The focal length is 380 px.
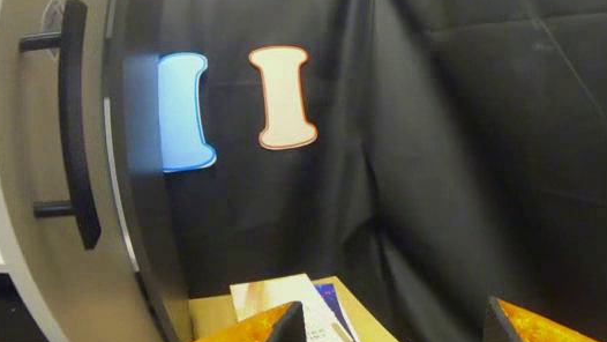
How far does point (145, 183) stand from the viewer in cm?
47.2

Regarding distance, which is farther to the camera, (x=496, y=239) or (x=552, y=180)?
(x=496, y=239)

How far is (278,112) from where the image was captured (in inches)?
37.56

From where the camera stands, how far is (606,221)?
450 millimetres

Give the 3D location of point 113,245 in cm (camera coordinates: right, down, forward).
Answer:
(-20.4, 8.8, 34.2)

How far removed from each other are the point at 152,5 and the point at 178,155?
41.0 centimetres

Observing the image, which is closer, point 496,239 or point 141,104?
point 141,104

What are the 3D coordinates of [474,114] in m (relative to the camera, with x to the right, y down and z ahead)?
(0.360, -0.135, 0.701)

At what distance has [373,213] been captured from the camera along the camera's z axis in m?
1.045

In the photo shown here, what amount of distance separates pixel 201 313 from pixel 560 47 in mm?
997

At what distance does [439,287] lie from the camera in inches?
33.35

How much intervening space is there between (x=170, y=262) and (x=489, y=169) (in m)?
0.650

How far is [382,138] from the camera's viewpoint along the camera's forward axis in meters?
0.979

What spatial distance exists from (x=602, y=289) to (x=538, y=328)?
0.593m

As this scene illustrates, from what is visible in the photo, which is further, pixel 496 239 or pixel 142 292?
pixel 496 239

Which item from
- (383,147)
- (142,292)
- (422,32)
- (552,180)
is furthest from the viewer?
(383,147)

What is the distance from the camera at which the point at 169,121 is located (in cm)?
79.3

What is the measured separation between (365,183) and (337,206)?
0.114 metres

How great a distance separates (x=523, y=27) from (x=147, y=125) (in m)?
0.693

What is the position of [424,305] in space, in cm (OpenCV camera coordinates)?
(30.6, 42.0, 89.0)

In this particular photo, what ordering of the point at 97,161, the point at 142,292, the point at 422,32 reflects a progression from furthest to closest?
the point at 422,32, the point at 142,292, the point at 97,161

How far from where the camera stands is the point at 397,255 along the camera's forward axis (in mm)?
977

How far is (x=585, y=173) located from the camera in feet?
1.576
